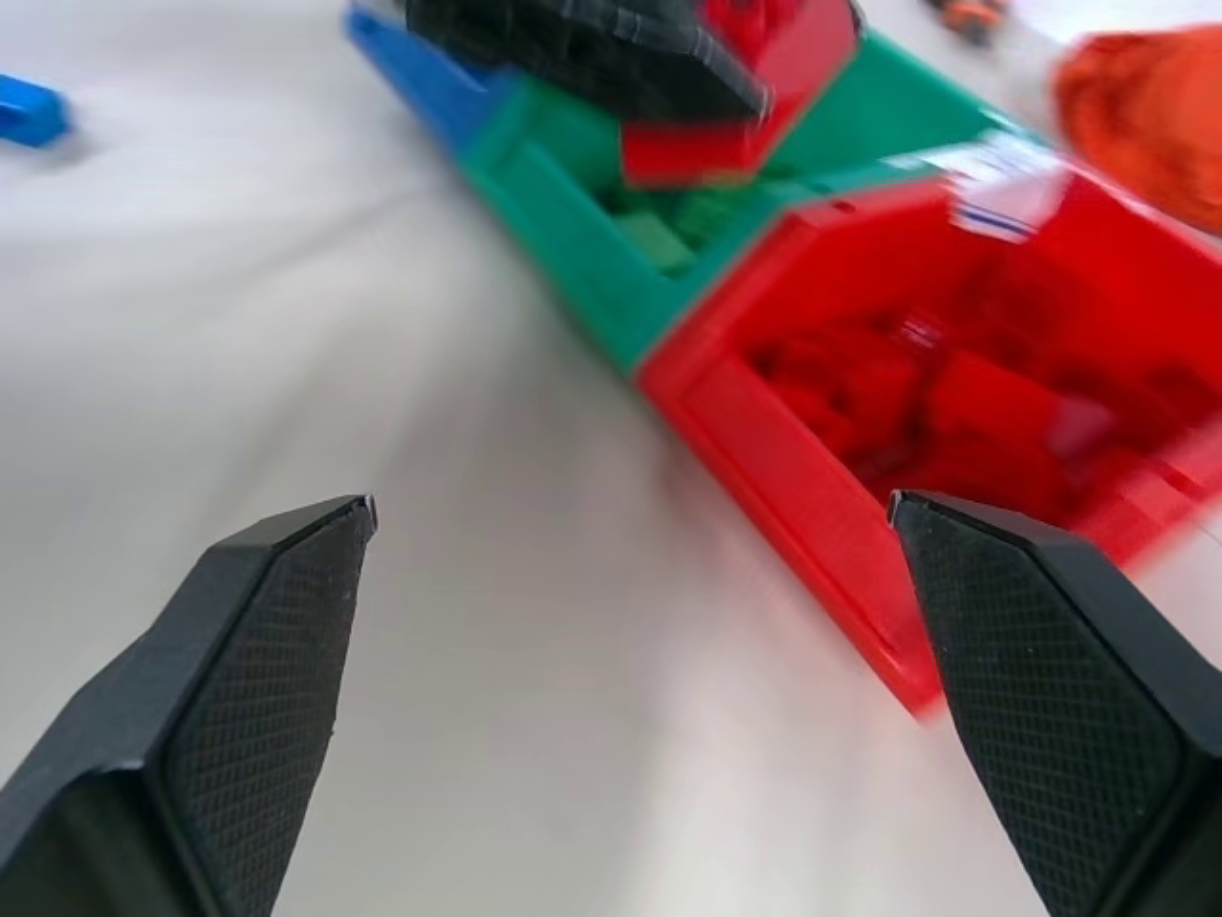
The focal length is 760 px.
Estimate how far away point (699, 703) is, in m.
0.193
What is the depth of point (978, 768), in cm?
8.0
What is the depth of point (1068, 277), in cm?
26.2
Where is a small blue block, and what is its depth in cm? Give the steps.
Position in the image: (31, 107)
Endpoints: (36, 83), (36, 148)
Size in pixels = 148 − 83 = 65 px
Actual size ≈ 2.4 cm
Distance from the camera = focal length × actual size / size in pixels = 760 × 2.4 / 65 = 28.1 cm
